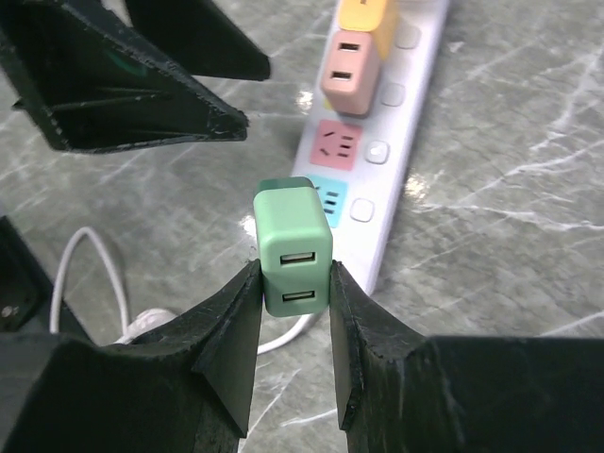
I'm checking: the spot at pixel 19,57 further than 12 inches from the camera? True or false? False
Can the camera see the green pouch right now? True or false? False
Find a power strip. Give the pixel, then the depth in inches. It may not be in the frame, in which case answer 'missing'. 401,124, 10.1 inches
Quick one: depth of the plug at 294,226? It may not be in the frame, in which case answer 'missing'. About 5.1 inches
